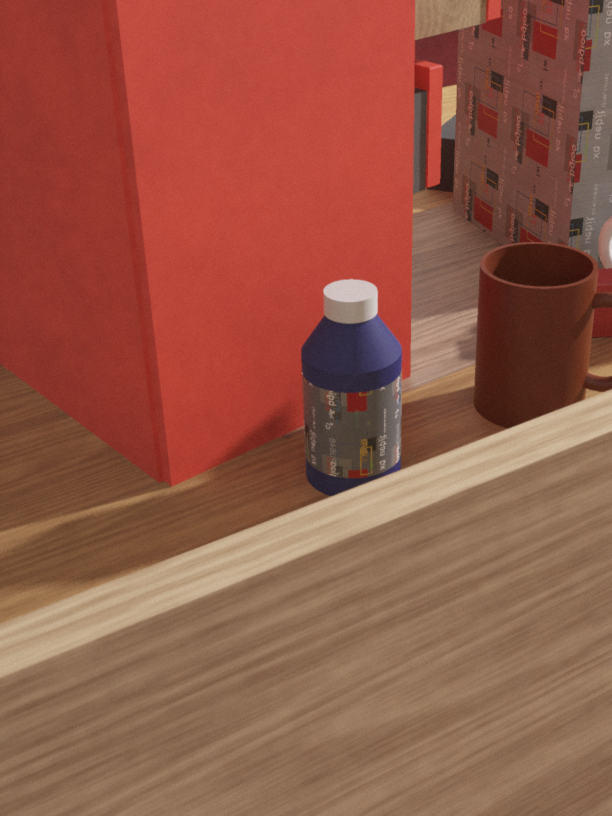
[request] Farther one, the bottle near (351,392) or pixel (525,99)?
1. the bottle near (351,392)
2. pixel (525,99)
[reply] 2. pixel (525,99)
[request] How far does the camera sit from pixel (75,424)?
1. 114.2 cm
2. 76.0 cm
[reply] 2. 76.0 cm
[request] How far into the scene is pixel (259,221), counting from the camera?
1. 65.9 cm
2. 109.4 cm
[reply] 1. 65.9 cm
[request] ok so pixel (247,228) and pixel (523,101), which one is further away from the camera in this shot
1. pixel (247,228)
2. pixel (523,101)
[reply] 2. pixel (523,101)
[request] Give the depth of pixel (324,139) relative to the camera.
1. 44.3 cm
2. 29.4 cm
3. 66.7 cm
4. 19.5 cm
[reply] 3. 66.7 cm
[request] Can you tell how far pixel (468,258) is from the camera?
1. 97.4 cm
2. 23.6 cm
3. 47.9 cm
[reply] 1. 97.4 cm
